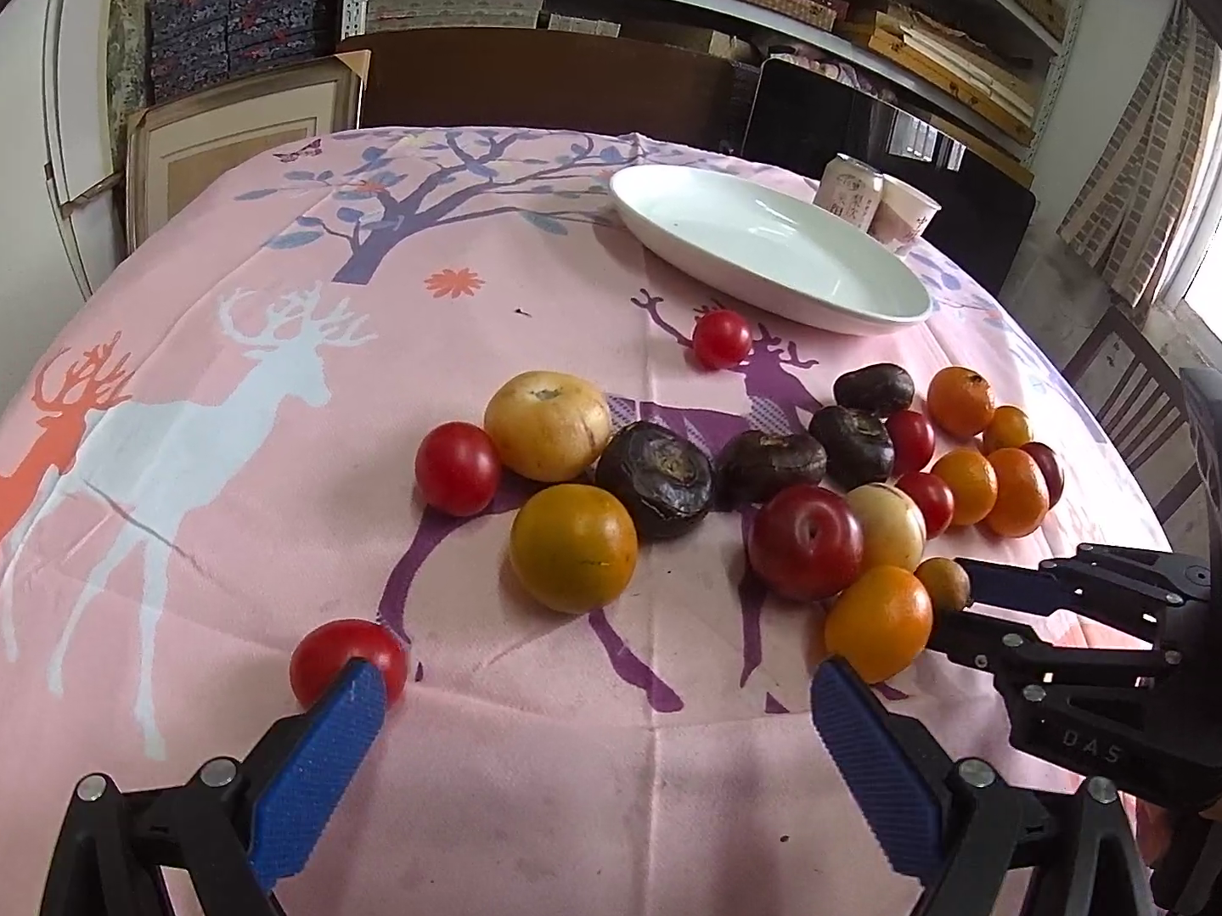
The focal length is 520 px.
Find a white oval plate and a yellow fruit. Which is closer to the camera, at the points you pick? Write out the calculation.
White oval plate: pixel (762, 244), depth ~ 36.2 cm
Yellow fruit: pixel (572, 539), depth ~ 13.8 cm
Depths: 13.8 < 36.2
Closer: yellow fruit
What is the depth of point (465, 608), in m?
0.15
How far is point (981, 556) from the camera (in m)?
0.21
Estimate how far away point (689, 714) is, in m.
0.14
